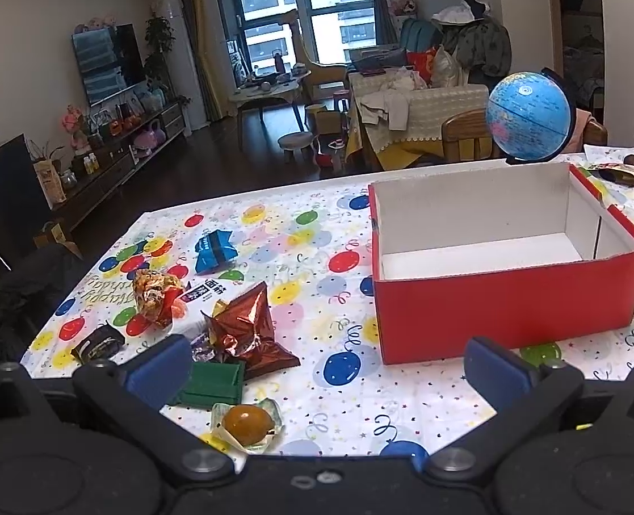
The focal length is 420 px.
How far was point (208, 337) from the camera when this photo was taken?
478mm

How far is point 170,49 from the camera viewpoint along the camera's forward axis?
13.816 feet

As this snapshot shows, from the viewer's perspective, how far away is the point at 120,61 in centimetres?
363.5

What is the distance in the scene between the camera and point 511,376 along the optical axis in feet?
0.314

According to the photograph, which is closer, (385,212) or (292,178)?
(385,212)

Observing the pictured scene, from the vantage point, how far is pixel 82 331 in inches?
21.92

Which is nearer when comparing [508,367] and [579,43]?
[508,367]

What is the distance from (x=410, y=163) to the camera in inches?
89.40

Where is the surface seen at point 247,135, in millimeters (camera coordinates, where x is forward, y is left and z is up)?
(4045, 691, 1195)

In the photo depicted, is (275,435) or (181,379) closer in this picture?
(181,379)

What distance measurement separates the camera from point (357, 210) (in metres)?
0.713

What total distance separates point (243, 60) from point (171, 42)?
95.8 cm

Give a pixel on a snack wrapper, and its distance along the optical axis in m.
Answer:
(623, 174), 0.607 m

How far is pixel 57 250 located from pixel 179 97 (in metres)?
4.126

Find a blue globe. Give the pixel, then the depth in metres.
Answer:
[530,117], 0.528 metres

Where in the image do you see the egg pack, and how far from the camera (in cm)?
(249, 424), 35.6 cm

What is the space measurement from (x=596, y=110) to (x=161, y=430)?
148.52 inches

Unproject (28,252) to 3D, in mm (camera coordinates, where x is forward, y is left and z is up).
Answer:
(2111, 1725, 12)

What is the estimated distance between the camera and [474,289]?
0.350 metres

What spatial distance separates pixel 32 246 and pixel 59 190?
0.478m
